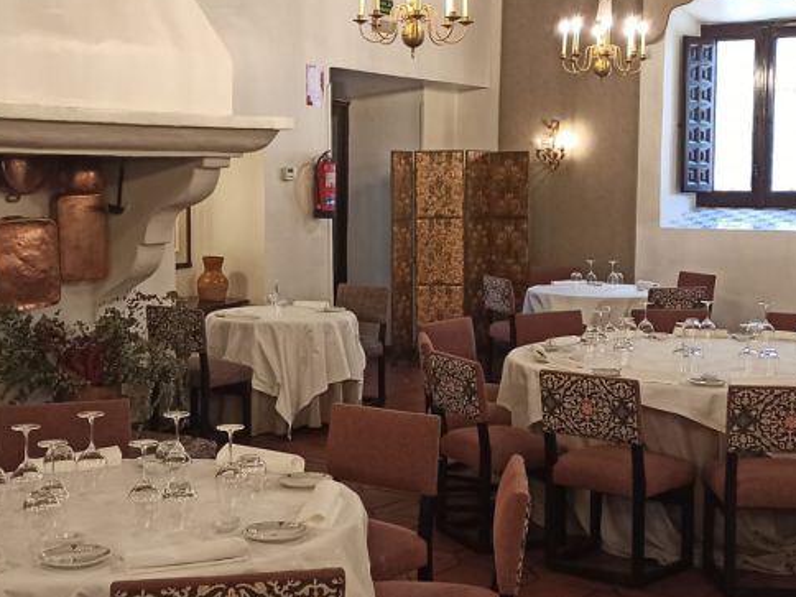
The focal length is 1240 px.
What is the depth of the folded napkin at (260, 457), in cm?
408.2
